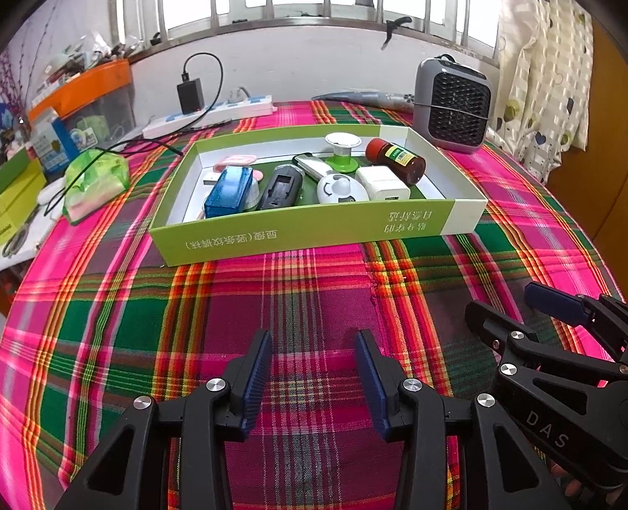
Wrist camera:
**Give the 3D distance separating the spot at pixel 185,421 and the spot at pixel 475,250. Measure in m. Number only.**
0.209

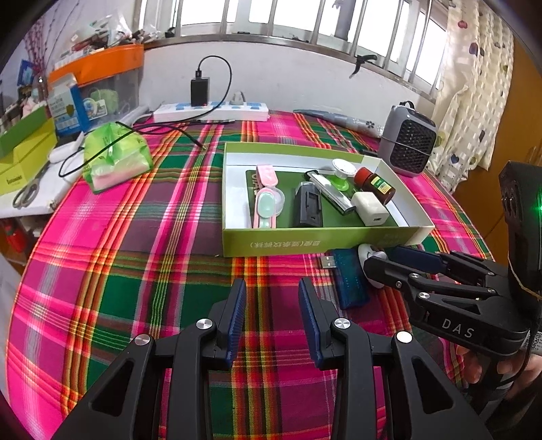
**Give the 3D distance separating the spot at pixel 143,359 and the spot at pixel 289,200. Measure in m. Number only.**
0.207

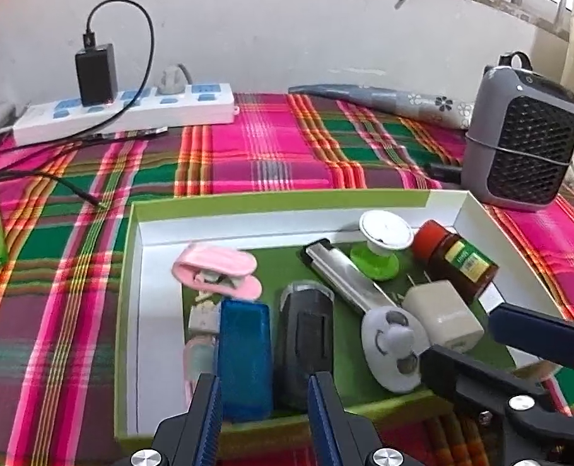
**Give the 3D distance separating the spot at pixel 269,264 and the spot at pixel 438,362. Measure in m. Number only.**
0.135

